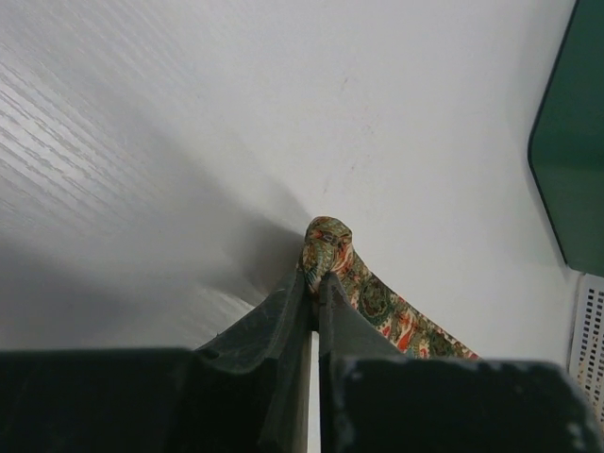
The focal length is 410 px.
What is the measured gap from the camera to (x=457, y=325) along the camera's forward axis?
0.308 meters

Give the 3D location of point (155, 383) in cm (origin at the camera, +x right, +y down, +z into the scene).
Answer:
(-1.2, 1.2, 3.3)

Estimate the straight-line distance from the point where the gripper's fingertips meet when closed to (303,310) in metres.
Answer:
0.037

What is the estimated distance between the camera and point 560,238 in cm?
46.8

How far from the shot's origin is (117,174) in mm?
126

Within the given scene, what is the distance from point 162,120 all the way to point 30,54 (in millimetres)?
36

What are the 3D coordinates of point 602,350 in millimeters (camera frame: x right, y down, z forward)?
(452, 187, 578)

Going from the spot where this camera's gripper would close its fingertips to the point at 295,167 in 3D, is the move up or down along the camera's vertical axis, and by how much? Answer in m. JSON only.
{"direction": "up", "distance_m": 0.043}

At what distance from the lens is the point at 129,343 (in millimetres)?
135

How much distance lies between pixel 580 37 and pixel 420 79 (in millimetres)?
267

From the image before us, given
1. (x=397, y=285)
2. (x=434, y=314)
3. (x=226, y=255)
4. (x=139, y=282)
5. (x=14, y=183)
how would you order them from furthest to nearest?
(x=434, y=314) → (x=397, y=285) → (x=226, y=255) → (x=139, y=282) → (x=14, y=183)

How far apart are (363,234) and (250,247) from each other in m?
0.072

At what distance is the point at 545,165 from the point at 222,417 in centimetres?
39.7

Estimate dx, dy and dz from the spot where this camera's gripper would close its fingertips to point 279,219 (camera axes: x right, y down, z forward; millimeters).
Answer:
(-14, -21, 22)

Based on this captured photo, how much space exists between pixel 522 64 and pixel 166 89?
0.315 metres

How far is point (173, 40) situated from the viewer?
0.432ft

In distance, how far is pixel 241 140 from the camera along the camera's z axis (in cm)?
15.4

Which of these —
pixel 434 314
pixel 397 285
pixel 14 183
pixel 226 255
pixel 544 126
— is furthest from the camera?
pixel 544 126

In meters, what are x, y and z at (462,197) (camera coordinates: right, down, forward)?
(0.115, -0.021, 0.286)

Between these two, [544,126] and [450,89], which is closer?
[450,89]

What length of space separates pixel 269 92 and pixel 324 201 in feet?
0.179

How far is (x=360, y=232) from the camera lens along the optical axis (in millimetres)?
210

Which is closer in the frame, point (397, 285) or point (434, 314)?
point (397, 285)

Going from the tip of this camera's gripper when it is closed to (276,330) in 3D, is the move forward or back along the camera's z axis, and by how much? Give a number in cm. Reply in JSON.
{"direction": "back", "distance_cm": 6.0}

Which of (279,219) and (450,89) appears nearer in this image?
(279,219)

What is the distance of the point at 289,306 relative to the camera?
10.5cm

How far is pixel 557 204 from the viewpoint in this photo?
40.6 cm
